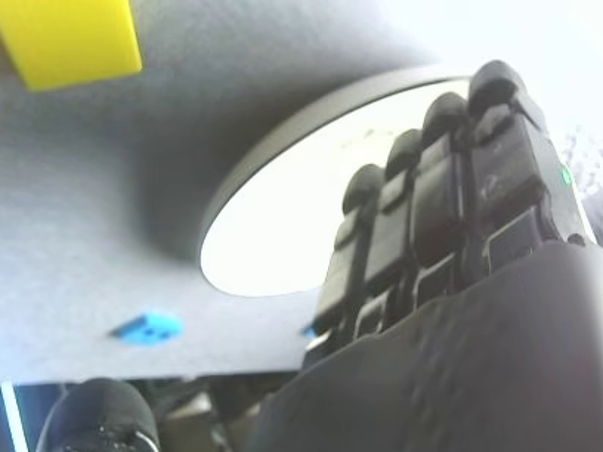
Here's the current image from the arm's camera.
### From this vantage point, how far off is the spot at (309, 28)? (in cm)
17.4

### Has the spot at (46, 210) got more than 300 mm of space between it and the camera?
No.

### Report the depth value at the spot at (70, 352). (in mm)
333

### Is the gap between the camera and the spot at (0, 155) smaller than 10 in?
Yes.

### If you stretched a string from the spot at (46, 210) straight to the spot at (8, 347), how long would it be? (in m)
0.133

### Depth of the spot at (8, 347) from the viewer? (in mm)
292

